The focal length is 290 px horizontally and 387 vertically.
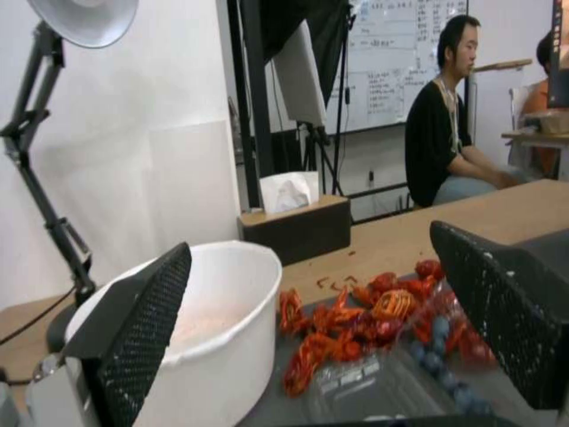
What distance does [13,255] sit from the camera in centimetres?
56.7

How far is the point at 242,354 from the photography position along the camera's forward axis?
0.274m

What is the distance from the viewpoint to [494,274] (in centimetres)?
8.5

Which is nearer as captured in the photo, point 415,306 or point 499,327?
point 499,327

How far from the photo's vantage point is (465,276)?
3.90 inches

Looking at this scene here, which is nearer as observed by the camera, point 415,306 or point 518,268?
point 518,268

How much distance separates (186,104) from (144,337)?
1.862ft

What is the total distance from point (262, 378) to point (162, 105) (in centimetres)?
46.4

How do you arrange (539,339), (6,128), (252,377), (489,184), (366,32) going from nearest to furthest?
(539,339), (252,377), (6,128), (489,184), (366,32)

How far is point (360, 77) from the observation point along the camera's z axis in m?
2.513

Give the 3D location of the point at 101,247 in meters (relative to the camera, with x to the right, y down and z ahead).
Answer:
(-0.387, 0.047, 0.600)

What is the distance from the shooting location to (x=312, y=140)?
2.158 m

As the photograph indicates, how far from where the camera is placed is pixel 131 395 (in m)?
0.076

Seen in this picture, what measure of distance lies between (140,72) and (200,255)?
323 mm

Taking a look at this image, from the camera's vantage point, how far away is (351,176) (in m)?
2.779

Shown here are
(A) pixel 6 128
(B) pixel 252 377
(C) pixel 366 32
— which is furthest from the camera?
(C) pixel 366 32

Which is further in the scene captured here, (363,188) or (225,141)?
(363,188)

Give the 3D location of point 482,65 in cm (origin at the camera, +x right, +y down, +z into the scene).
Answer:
(186.9, -107.9, 270.0)

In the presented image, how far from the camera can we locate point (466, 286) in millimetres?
99

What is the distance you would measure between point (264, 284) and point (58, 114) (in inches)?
19.27

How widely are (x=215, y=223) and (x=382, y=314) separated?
357mm

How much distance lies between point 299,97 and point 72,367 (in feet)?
4.601

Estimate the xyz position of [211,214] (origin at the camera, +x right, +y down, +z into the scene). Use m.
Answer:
(-0.149, -0.004, 0.584)
